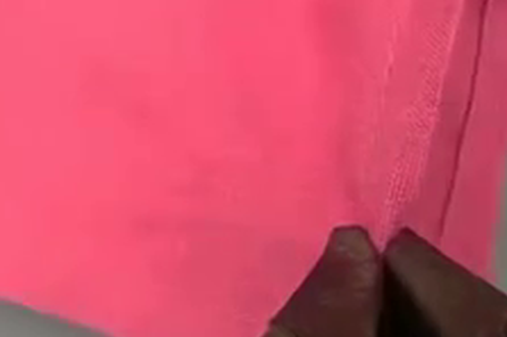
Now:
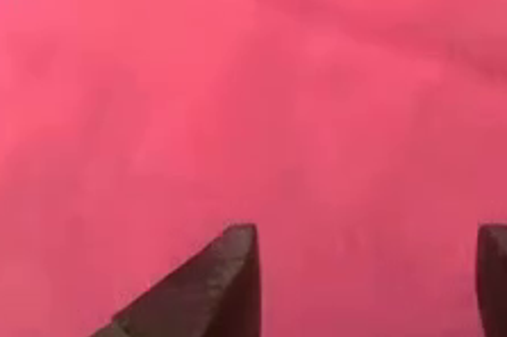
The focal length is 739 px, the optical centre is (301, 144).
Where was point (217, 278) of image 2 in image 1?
on the gripper
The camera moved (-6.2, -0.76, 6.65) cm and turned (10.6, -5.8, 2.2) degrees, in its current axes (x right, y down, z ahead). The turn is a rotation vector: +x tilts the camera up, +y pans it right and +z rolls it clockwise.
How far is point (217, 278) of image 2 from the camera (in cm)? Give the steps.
Same point in image 1: it moves with the camera, so can't triangulate
Depth by eye ~ 8.5 cm
